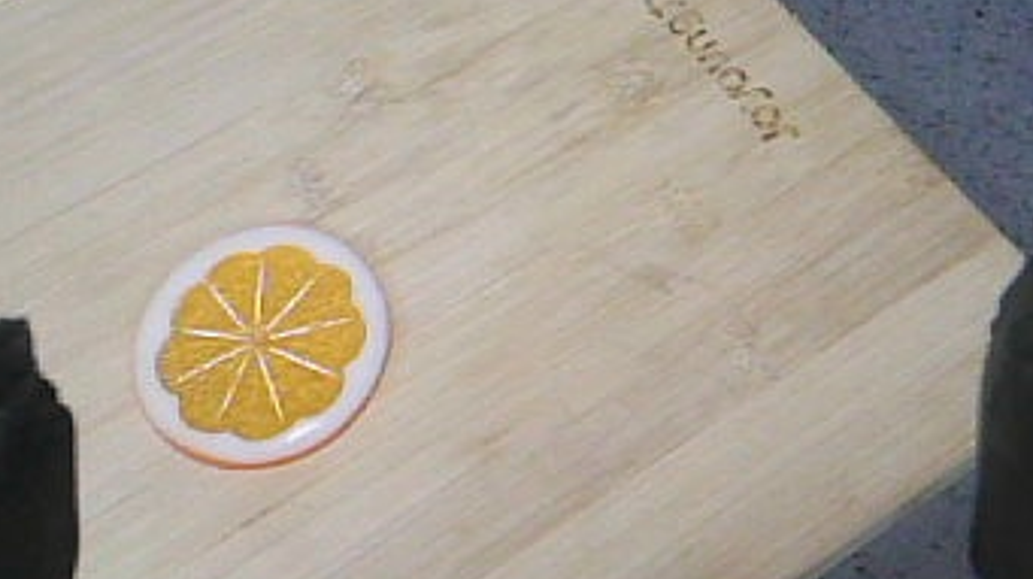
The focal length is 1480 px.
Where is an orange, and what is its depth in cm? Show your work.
Pixel: (265, 338)
Edges: (140, 345), (386, 345)
Apparent size = 386 - 140 = 246 px
Real size: about 5.5 cm
Depth = focal length * real size / apparent size = 1480 * 5.5 / 246 = 33.1 cm
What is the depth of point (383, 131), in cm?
36.6
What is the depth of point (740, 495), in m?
0.312
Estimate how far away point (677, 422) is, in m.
0.322
